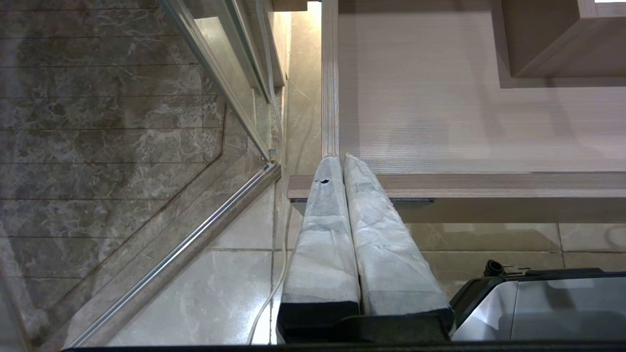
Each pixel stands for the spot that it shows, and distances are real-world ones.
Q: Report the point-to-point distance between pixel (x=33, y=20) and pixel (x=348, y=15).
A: ~73.6 cm.
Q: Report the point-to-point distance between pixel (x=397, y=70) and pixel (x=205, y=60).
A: ~23.7 cm.
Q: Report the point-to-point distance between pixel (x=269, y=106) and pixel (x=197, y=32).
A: ~36.6 cm.
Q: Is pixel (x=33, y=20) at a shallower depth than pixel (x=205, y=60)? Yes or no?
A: No.
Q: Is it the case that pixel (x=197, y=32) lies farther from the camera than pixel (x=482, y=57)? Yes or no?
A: No.
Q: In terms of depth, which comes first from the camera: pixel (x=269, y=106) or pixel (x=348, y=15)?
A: Pixel (x=348, y=15).
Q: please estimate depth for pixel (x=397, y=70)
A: ~39.7 cm.
